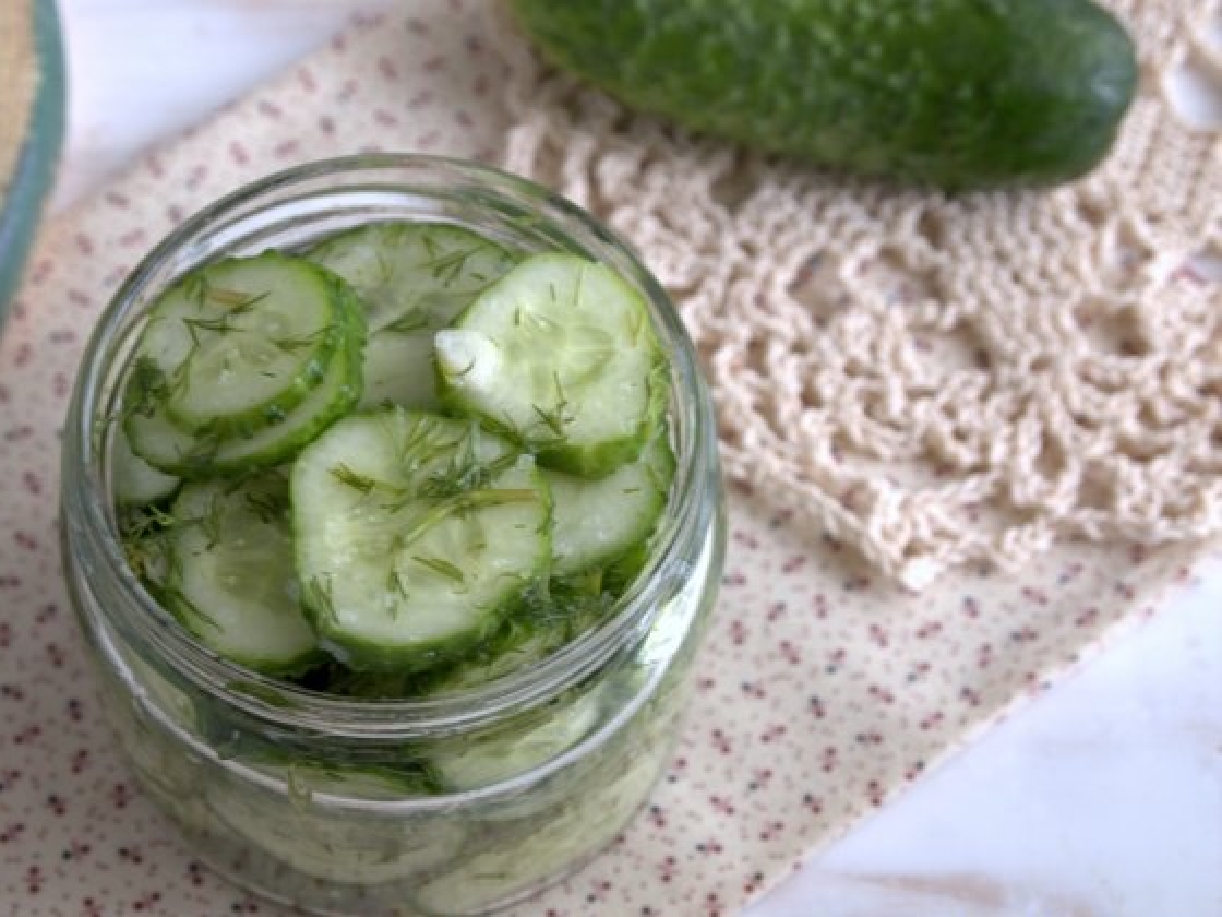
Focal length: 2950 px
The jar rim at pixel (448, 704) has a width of 3.3 inches.
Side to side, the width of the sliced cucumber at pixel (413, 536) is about 1.3 inches.
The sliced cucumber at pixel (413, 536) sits 14.4 inches from the camera.
